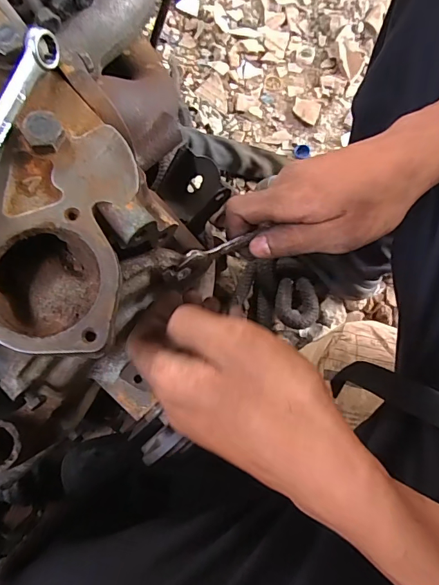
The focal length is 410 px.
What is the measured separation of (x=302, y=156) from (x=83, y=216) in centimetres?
73.6

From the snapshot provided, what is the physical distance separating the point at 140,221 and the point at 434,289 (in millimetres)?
276

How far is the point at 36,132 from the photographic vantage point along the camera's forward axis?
7.84 inches

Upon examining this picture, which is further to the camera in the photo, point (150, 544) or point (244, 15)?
point (244, 15)

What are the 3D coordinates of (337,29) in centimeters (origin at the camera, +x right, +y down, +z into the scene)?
(26.1, -58.6, 95.6)

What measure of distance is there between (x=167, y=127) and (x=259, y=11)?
0.876 metres

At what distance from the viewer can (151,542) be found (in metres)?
0.194

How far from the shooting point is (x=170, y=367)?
0.199 meters

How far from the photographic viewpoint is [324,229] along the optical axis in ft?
0.876

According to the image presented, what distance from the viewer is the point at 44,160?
207mm

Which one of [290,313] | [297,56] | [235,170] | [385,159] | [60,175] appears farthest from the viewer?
[297,56]

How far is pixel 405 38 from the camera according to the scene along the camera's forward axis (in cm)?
36.0

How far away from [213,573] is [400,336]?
315mm

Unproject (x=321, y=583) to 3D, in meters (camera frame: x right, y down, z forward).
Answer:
(0.050, 0.144, 0.198)

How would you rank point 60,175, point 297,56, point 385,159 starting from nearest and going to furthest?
point 60,175 < point 385,159 < point 297,56

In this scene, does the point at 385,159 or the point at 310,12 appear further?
the point at 310,12

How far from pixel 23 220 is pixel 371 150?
21.8cm

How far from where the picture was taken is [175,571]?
0.182 meters

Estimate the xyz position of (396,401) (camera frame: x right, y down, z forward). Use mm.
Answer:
(138, 87, 324)

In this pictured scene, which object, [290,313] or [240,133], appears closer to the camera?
[290,313]

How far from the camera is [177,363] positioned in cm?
19.9

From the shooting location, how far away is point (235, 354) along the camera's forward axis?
18.5 cm

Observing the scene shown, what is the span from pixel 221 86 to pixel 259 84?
0.277ft
